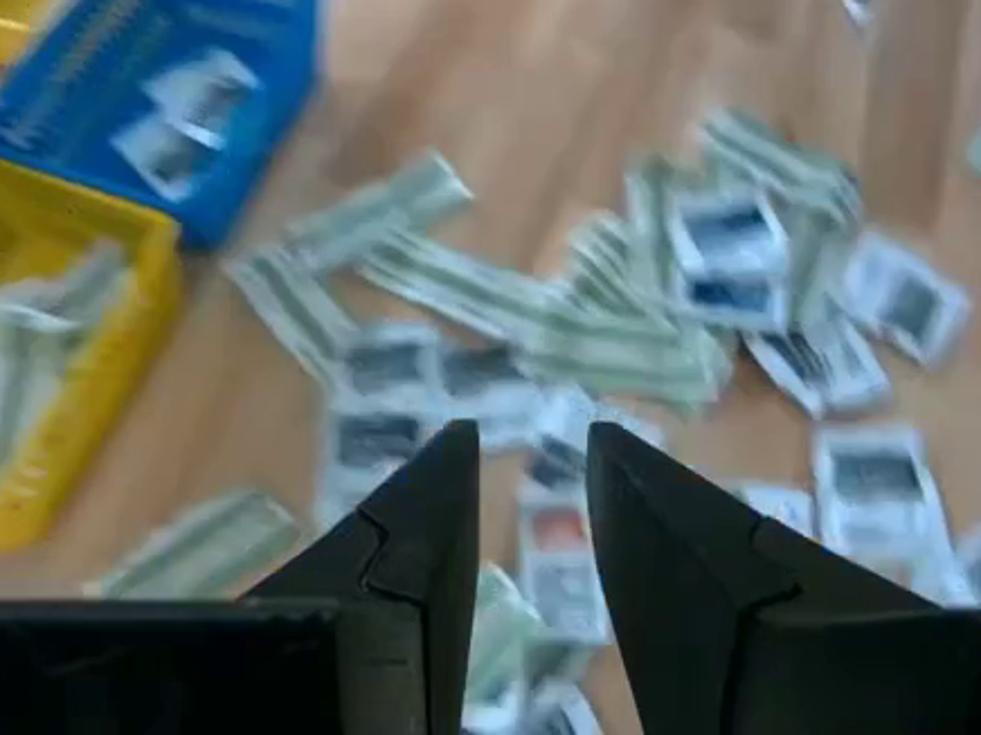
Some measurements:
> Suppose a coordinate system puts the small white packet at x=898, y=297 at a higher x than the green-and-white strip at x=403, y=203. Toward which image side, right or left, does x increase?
right
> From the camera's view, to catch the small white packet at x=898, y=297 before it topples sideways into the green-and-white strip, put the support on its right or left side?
left
